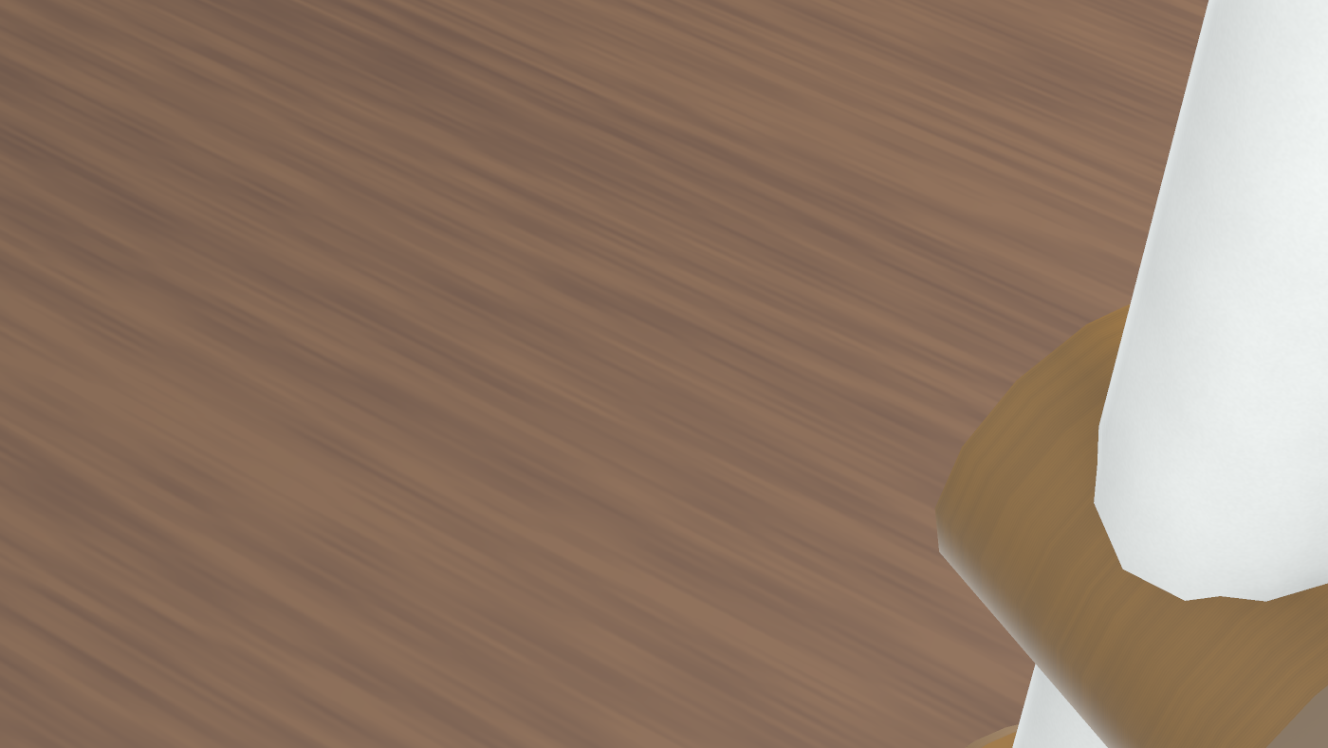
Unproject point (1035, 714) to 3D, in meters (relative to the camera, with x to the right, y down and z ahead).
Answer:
(0.077, 0.070, 0.471)

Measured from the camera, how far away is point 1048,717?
18.25 inches

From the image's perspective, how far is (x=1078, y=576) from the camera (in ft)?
1.370

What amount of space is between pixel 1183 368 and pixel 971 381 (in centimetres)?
31.2

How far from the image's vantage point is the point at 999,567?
435 millimetres

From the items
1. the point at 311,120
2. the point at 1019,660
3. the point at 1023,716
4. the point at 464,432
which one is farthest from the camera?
the point at 311,120

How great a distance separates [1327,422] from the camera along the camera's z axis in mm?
360

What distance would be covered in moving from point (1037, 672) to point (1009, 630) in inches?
1.22

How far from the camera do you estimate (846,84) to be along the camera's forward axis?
76.8 centimetres

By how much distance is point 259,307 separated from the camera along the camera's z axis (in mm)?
692

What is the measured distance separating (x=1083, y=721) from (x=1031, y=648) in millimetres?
20

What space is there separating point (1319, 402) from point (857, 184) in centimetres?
38.6

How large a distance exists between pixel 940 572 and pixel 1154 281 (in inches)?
10.69

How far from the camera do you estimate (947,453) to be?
663 mm

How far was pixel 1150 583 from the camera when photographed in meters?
0.408

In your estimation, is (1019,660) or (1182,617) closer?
(1182,617)

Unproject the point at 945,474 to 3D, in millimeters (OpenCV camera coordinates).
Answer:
(81, 29, 658)

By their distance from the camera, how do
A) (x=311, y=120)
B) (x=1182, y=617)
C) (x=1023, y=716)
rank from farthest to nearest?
(x=311, y=120), (x=1023, y=716), (x=1182, y=617)

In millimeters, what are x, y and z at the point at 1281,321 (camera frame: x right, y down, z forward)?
(94, -8, 348)

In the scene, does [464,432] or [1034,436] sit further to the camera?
[464,432]

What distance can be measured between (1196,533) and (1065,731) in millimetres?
80

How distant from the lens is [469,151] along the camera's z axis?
74.0 centimetres
